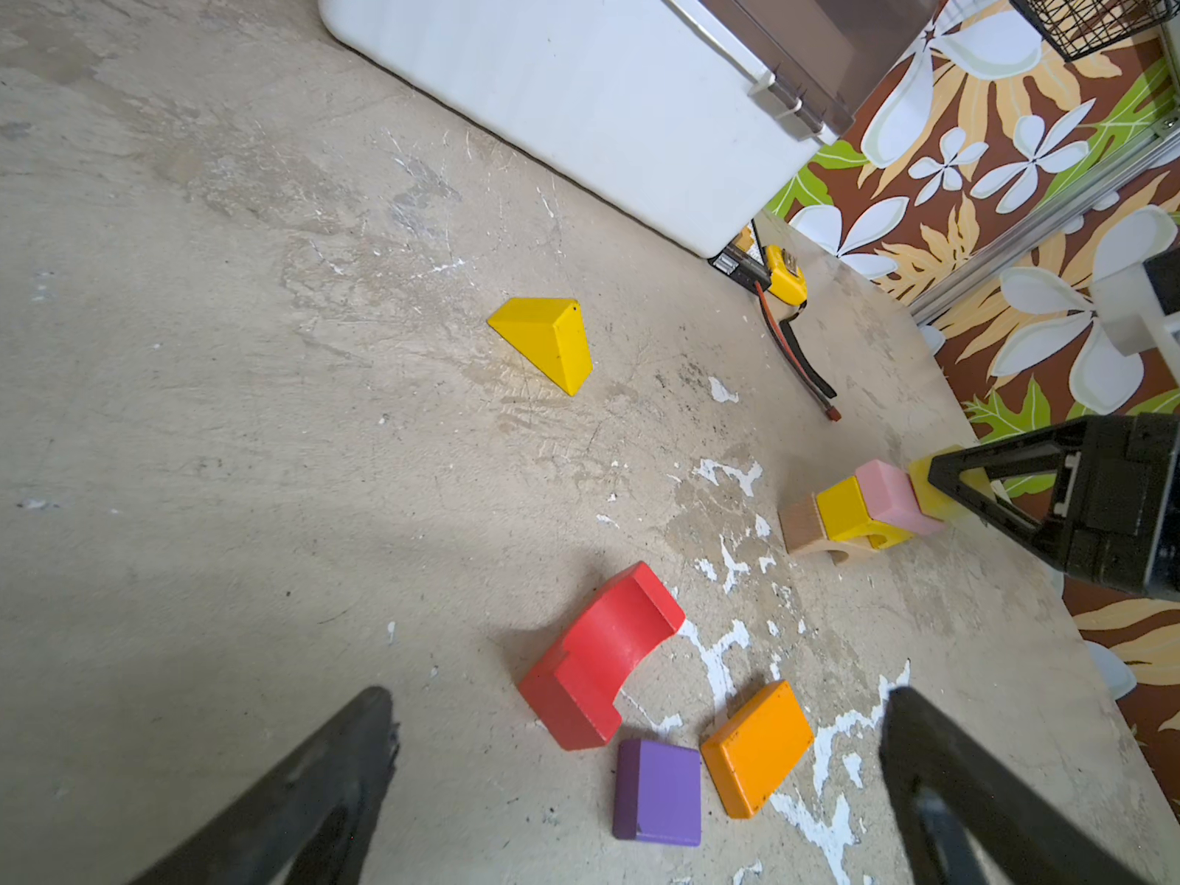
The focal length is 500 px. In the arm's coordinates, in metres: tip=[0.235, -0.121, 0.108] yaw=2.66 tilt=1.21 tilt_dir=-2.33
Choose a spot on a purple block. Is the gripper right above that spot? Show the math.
Purple block: at (658, 769)
Going straight down, the gripper lands at: (449, 778)
Gap right in the image ≈ 0.073 m
Gap up in the image ≈ 0.004 m
Image right, in the arm's axes = (cos(yaw), sin(yaw)) = (cos(2.66), sin(2.66)) = (-0.886, 0.463)
Image up, in the arm's axes = (-sin(yaw), cos(yaw)) = (-0.463, -0.886)
Move = gap right × image right + gap up × image up = 0.073 × (-0.886, 0.463) + 0.004 × (-0.463, -0.886) = (-0.067, 0.030) m
Target = tip + move = (0.235, -0.121) + (-0.067, 0.030) = (0.168, -0.091) m
Distance to move = √((-0.067)² + 0.030²) = 0.073 m
Lined up (within 0.02 m)? 0.073 ≥ 0.02, so no
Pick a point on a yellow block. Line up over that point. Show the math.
Yellow block: at (540, 324)
Going straight down, the gripper lands at: (449, 778)
Gap right in the image ≈ -0.003 m
Gap up in the image ≈ 0.179 m
Image right, in the arm's axes = (cos(yaw), sin(yaw)) = (cos(2.66), sin(2.66)) = (-0.886, 0.463)
Image up, in the arm's axes = (-sin(yaw), cos(yaw)) = (-0.463, -0.886)
Move = gap right × image right + gap up × image up = -0.003 × (-0.886, 0.463) + 0.179 × (-0.463, -0.886) = (-0.080, -0.160) m
Target = tip + move = (0.235, -0.121) + (-0.080, -0.160) = (0.155, -0.281) m
Distance to move = √((-0.080)² + (-0.160)²) = 0.179 m
Lined up before moving (within 0.02 m)? 0.179 ≥ 0.02, so no
